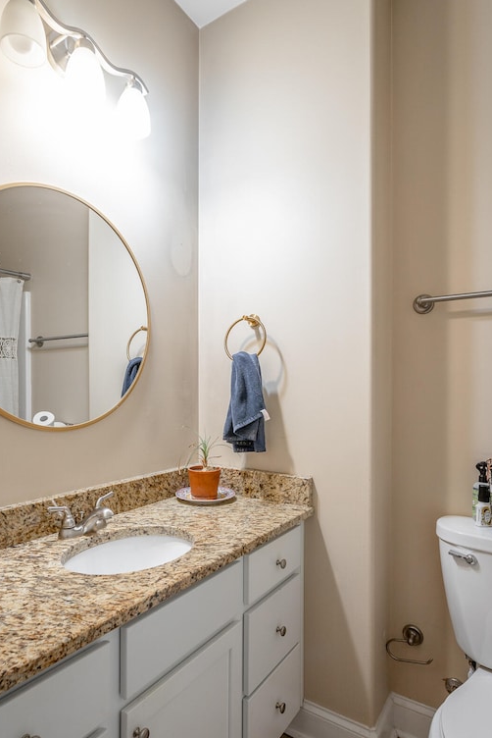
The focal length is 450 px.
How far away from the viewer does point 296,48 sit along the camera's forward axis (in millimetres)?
1708

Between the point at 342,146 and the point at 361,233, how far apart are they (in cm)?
31

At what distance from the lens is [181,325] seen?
5.89ft

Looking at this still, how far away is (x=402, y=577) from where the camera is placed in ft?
5.35

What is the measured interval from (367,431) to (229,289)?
29.9 inches

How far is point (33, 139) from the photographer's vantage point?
49.0 inches

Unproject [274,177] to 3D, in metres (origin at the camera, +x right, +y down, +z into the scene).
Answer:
(0.10, -0.70, 1.72)

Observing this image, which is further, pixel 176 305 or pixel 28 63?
pixel 176 305

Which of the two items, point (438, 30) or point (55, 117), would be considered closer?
point (55, 117)

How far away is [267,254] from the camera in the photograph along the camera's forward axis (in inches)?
67.6

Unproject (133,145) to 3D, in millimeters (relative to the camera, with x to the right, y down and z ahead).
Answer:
(-387, -760, 1581)

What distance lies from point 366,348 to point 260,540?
69cm

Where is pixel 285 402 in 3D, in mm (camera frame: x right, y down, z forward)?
(141, 125, 1648)

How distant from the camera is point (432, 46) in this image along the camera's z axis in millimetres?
1686

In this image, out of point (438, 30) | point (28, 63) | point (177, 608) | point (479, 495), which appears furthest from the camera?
point (438, 30)

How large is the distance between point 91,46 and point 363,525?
1.66 meters

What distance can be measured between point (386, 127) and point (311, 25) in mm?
439

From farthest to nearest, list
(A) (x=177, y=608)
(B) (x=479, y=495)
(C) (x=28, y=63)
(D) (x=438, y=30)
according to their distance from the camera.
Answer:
(D) (x=438, y=30) → (B) (x=479, y=495) → (C) (x=28, y=63) → (A) (x=177, y=608)

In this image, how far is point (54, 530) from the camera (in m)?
1.21

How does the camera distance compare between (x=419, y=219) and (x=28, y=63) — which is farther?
(x=419, y=219)

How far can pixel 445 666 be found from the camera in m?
1.55

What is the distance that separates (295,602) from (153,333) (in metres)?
1.05

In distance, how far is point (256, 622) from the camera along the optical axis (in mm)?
1247
